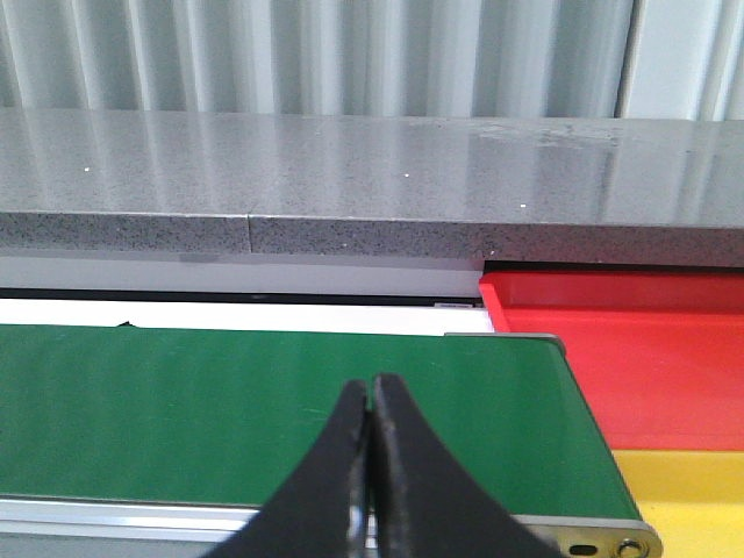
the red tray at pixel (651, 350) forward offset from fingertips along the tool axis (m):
0.34
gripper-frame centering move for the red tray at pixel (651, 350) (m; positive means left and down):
[-0.23, 0.17]
